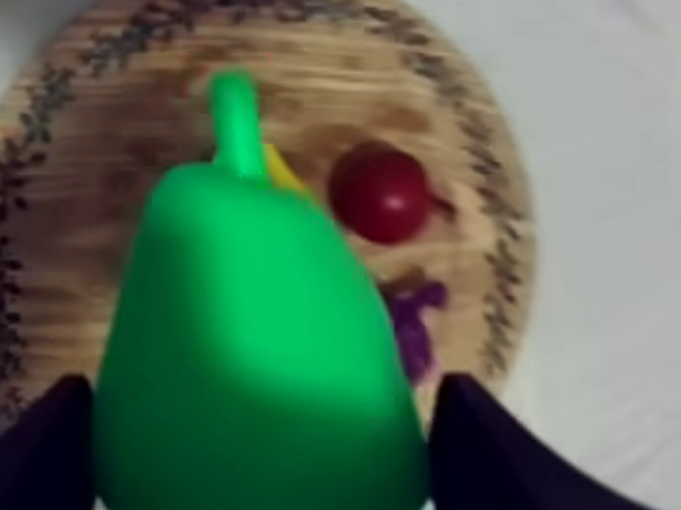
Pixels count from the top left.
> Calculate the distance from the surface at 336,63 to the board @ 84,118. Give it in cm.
approximately 12.9 cm
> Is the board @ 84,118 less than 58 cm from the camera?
yes
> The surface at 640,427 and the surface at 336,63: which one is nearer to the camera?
the surface at 336,63
